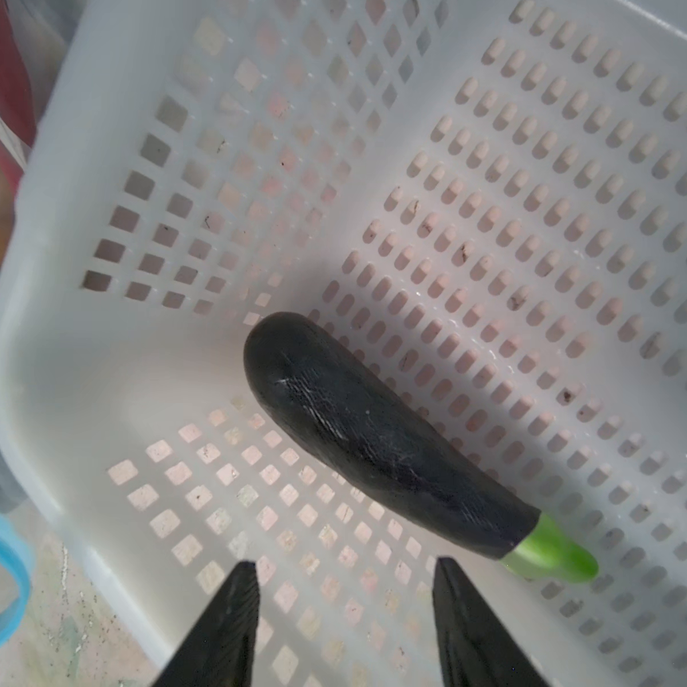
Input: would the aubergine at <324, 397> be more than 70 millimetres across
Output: nope
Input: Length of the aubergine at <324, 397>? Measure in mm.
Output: approx. 145 millimetres
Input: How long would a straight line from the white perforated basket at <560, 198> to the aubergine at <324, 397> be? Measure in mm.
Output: approx. 120 millimetres
